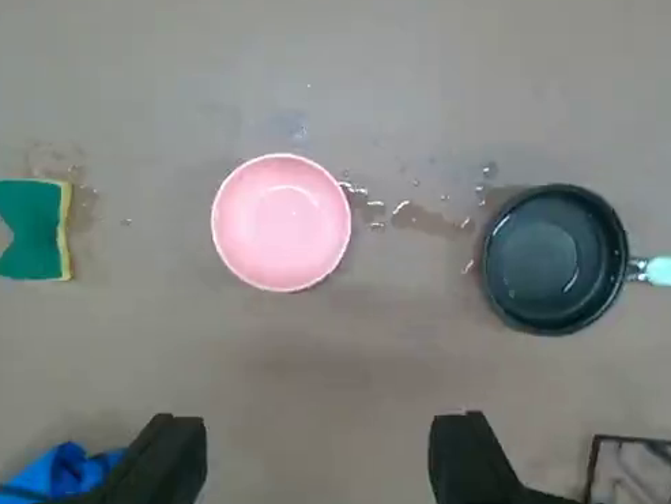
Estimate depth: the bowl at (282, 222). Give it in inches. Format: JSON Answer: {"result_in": 22.1}
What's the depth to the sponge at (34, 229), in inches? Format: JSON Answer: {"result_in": 21.5}
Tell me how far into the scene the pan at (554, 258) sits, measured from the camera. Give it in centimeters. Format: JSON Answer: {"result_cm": 57.5}
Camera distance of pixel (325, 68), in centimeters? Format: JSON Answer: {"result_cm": 55.1}
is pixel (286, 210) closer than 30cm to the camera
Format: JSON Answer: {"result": false}
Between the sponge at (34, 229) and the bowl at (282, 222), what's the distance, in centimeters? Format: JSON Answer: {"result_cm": 25.1}
